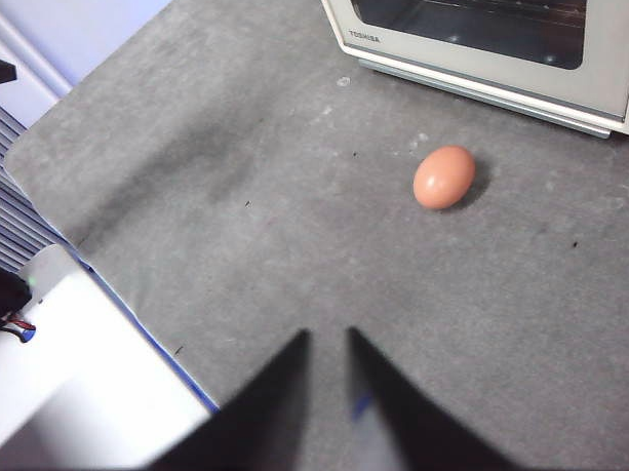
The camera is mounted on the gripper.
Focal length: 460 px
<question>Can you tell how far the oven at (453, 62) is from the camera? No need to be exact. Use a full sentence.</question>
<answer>The camera sees the oven at (453, 62) at a depth of 40cm.</answer>
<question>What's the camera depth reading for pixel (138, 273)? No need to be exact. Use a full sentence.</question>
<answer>From the viewpoint of this photo, pixel (138, 273) is 48cm away.</answer>
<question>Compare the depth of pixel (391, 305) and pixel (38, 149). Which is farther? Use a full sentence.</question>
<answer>Checking pixel (391, 305) against pixel (38, 149), the farther from the camera turns out to be pixel (38, 149).</answer>
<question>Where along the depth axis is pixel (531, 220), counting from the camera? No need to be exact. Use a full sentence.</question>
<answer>The z-distance from the camera to pixel (531, 220) is 35cm.</answer>
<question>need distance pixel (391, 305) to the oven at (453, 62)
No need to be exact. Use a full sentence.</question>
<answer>Going straight from pixel (391, 305) to the oven at (453, 62) covers 22cm.</answer>
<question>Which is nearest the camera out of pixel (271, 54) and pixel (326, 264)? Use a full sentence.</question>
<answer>Pixel (271, 54) and pixel (326, 264) differ in depth, and the closer of them is pixel (326, 264).</answer>
